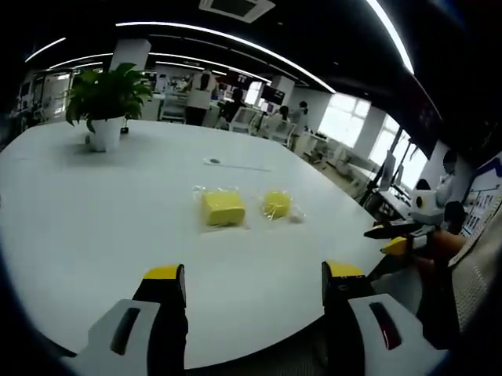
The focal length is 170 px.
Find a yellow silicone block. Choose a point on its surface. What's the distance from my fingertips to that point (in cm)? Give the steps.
Where the fingertips would meet: pixel (250, 252), depth ≈ 12.4 cm
Yellow silicone block: pixel (223, 209), depth ≈ 35.0 cm
Ahead = object depth - fingertip depth = 35.0 - 12.4 = 22.6 cm
Right of the fingertips ≈ -6.1 cm
Down from the fingertips ≈ -0.5 cm
Distance = √(ahead² + right² + down²) = √(22.6² + (-6.1)² + (-0.5)²) = 23.4 cm
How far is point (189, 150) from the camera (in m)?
0.670
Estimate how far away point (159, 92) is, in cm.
402.4
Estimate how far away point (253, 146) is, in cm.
102.6
